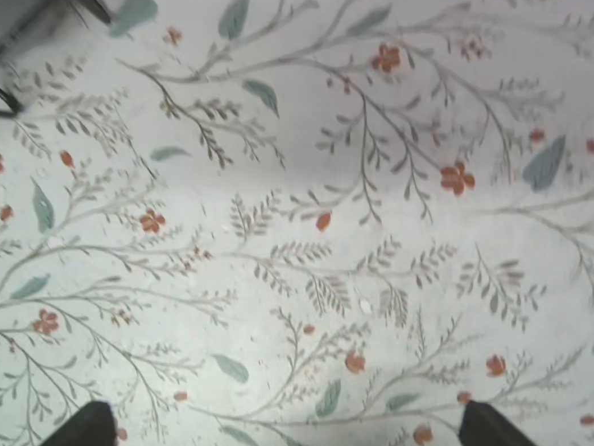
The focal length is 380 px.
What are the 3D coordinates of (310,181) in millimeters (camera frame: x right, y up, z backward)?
(8, 23, -224)

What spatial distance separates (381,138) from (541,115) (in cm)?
9.1

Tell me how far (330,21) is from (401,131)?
0.072 meters

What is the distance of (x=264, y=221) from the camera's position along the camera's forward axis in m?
0.226

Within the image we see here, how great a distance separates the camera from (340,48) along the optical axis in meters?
0.219

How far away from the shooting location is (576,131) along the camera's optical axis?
0.219 meters

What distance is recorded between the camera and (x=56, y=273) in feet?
0.759

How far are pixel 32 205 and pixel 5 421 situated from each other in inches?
5.01

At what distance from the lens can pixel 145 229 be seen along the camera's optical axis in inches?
8.99

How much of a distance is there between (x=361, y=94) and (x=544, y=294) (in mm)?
152

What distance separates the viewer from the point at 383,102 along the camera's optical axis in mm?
221

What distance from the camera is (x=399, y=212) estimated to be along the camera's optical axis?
0.224 m

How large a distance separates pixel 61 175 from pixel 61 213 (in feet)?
0.071

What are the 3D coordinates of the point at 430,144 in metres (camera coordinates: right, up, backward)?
(0.077, 0.043, -0.221)

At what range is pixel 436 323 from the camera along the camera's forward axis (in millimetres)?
228

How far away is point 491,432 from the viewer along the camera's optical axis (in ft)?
0.282

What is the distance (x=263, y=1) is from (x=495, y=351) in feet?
0.766

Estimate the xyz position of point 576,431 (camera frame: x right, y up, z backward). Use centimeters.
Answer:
(16.3, -11.3, -23.0)
